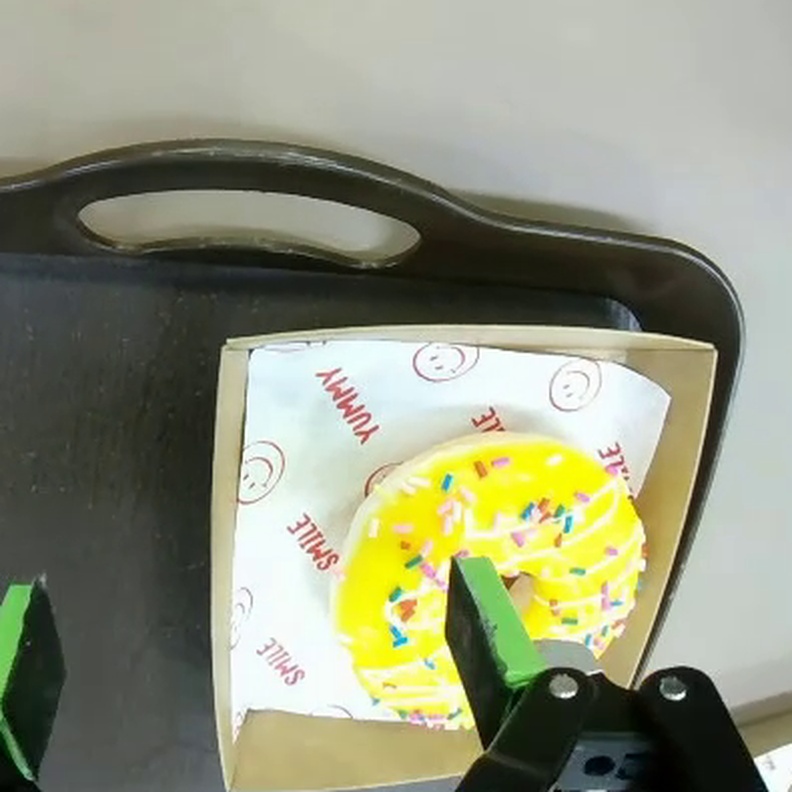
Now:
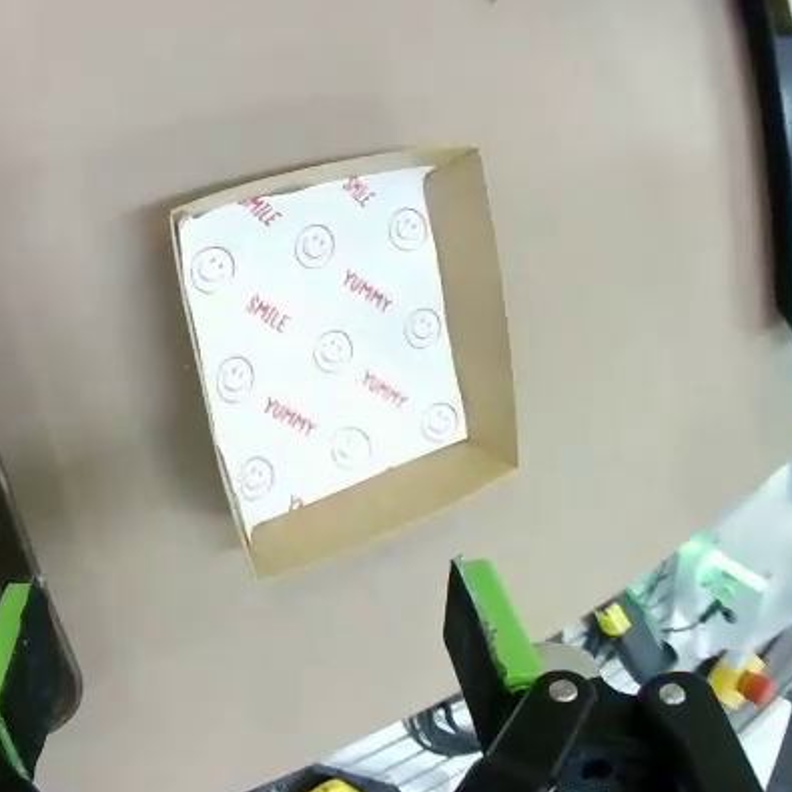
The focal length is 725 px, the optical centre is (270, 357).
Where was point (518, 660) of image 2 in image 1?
on the gripper
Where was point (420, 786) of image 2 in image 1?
out of view
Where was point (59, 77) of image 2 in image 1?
[705, 639]
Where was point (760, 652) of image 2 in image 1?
out of view
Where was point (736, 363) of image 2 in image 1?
out of view
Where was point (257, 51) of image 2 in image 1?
out of view
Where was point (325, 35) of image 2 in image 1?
out of view
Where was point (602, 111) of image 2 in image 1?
out of view
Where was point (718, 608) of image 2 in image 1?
out of view
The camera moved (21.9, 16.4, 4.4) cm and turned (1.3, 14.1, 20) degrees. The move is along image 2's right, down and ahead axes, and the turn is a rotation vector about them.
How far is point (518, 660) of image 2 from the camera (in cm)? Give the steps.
Match in image 1: it moves with the camera, so can't triangulate
Estimated depth ≈ 10.0 cm
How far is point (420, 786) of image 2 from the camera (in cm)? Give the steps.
Match in image 1: out of view, so can't triangulate
Estimated depth ≈ 57.9 cm
